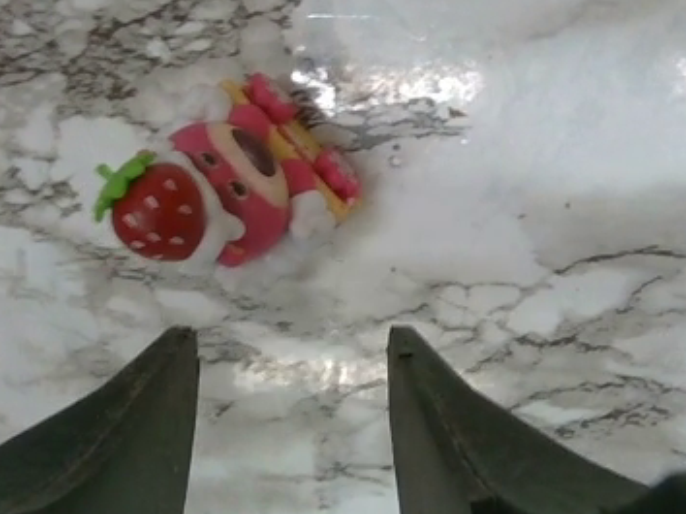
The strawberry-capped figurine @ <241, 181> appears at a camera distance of 17 centimeters.
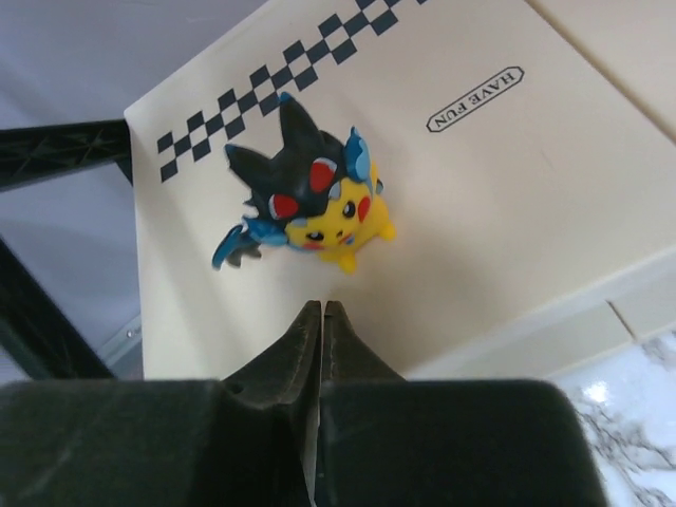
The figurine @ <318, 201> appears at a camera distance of 12 centimeters.
